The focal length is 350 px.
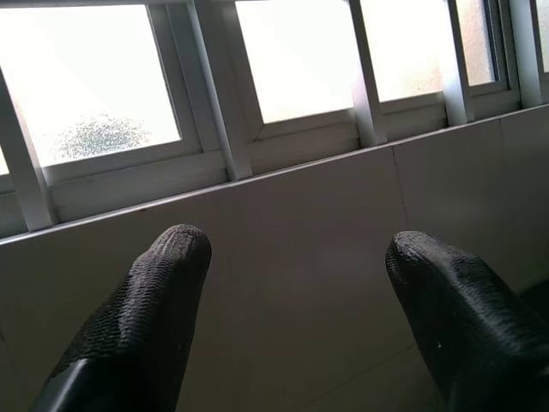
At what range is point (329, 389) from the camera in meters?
0.351

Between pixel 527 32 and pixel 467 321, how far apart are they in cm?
76.2

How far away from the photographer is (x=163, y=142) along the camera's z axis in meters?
0.373

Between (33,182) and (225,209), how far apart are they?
0.161 meters

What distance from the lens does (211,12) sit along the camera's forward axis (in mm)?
363

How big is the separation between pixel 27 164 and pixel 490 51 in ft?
2.378

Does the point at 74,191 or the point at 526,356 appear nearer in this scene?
the point at 526,356

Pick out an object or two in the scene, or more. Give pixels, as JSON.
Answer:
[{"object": "white-framed window", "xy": [215, 93]}]

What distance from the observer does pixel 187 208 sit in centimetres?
28.7

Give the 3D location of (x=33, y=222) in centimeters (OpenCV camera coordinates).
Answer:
(-20.3, 1.4, 28.9)

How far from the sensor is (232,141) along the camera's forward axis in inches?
14.48

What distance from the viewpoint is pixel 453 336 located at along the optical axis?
0.068m

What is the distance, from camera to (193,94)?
370 mm

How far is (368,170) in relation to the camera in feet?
1.221

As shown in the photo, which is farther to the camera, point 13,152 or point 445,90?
point 445,90

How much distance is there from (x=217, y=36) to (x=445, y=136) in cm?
29.0

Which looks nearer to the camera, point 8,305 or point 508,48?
point 8,305

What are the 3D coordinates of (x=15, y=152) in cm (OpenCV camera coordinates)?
(-21.3, -4.3, 28.2)
